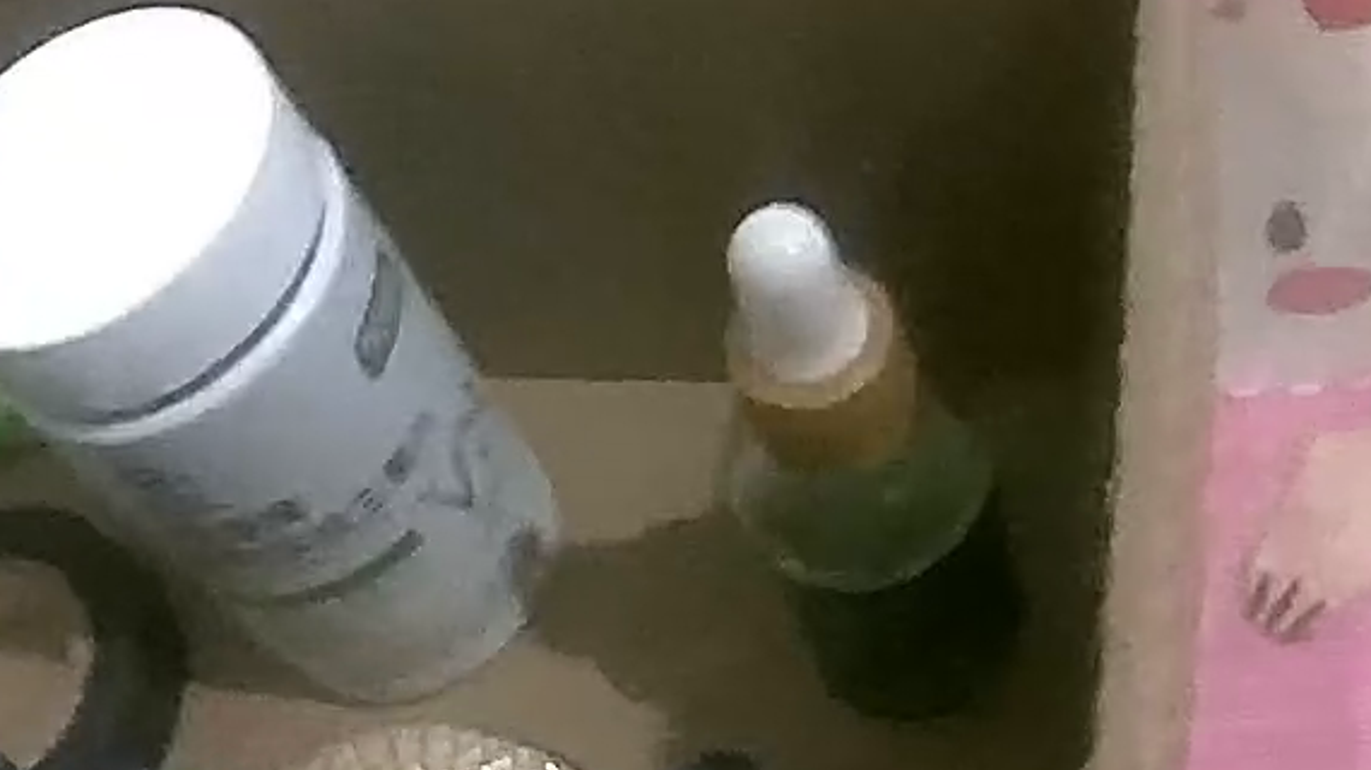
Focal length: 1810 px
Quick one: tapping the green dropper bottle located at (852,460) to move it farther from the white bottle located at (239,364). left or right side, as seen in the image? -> Left
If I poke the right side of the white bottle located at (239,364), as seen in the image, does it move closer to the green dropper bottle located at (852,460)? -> No
